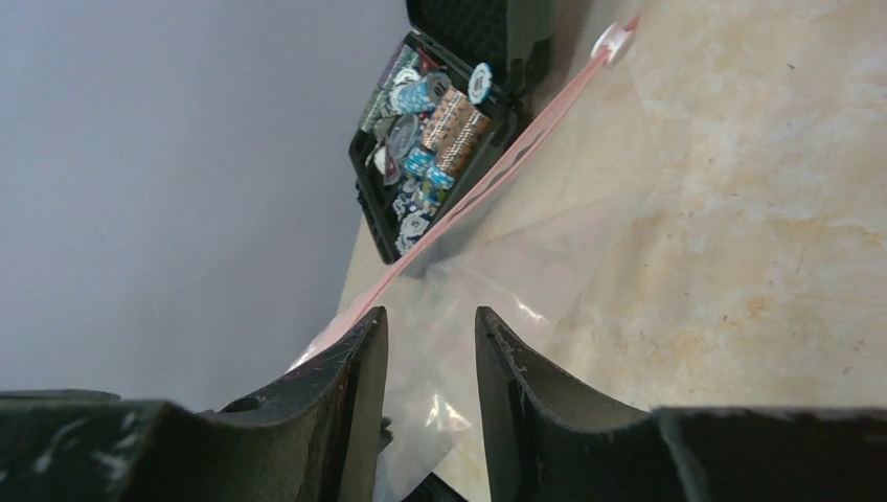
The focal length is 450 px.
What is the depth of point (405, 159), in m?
0.535
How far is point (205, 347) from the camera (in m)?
0.679
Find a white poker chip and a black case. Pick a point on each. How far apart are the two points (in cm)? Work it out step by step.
White poker chip: pixel (481, 75), depth: about 44.7 cm
Black case: pixel (470, 31), depth: about 49.1 cm
Difference across the image: about 6.6 cm
Depth difference = 49.1 - 44.7 = 4.4 cm
Total distance = sqrt(difference across the image^2 + depth difference^2) = sqrt(6.6^2 + 4.4^2) = 7.9 cm
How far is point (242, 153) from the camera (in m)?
0.692
